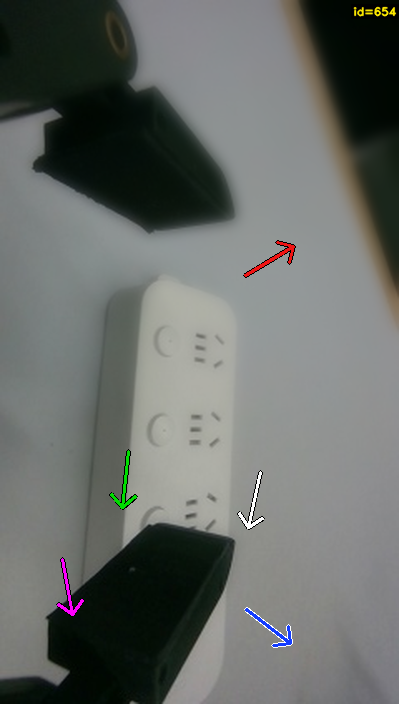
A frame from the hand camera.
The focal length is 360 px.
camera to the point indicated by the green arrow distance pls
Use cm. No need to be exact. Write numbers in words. sixteen centimetres
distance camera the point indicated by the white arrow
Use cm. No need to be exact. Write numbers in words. twenty-five centimetres
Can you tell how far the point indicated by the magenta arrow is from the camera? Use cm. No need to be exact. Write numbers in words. seven centimetres
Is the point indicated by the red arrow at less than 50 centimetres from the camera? yes
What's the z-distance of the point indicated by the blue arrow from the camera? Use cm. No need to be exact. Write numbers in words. twenty-eight centimetres
